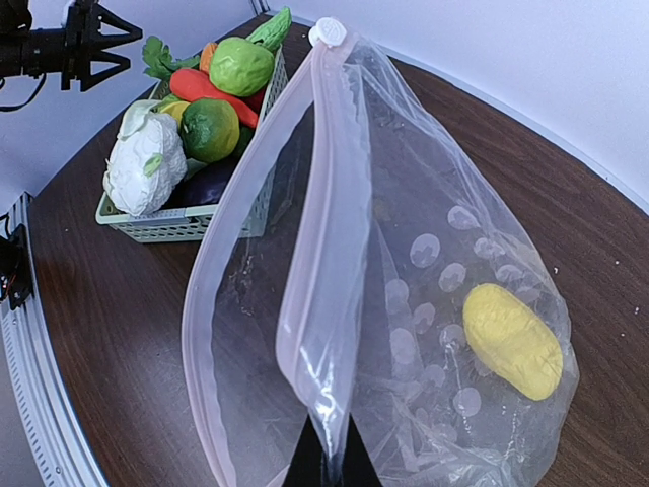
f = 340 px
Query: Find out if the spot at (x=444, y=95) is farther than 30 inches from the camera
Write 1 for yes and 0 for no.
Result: 0
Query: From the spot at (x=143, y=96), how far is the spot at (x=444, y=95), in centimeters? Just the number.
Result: 59.1
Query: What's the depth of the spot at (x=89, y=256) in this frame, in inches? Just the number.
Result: 17.2
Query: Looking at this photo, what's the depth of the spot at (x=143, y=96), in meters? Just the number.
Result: 0.611
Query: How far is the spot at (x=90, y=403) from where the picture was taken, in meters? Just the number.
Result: 0.331
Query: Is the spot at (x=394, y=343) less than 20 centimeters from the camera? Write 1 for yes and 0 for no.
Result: 0
